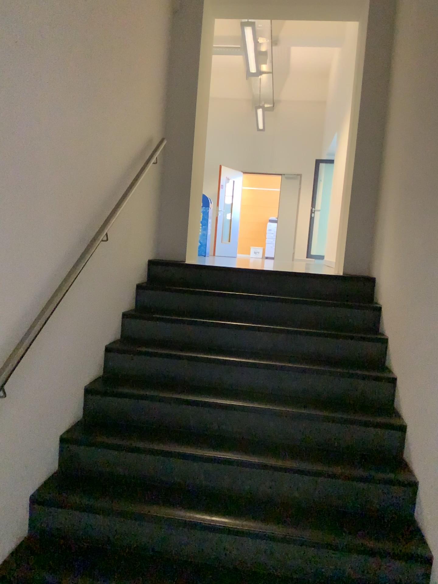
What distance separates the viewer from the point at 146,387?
2699 mm

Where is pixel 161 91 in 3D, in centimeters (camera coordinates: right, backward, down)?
(-42, -359, -144)

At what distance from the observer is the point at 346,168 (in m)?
3.72

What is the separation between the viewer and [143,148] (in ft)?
10.4

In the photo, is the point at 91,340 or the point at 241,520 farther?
the point at 91,340

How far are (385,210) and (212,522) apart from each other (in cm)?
224

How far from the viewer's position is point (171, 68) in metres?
3.69

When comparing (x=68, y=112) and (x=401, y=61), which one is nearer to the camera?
(x=68, y=112)

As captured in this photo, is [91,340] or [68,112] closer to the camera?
[68,112]

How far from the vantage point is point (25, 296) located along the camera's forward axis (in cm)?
186

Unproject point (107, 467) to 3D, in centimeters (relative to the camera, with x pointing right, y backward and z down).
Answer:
(-52, -228, 86)

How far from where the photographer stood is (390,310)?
288cm

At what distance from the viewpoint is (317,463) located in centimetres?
228

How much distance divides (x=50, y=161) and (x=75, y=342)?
0.89 metres

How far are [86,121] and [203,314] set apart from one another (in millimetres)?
1438

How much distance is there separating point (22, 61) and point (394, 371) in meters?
2.30

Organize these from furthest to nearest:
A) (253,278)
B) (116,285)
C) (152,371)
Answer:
1. (253,278)
2. (116,285)
3. (152,371)

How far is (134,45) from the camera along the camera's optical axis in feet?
9.48

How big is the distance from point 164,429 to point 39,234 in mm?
1187

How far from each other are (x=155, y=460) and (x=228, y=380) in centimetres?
64

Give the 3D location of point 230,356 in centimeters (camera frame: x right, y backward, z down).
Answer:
(7, -290, 42)

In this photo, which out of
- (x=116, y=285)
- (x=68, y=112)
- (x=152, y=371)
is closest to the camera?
(x=68, y=112)

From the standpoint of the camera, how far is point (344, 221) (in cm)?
372
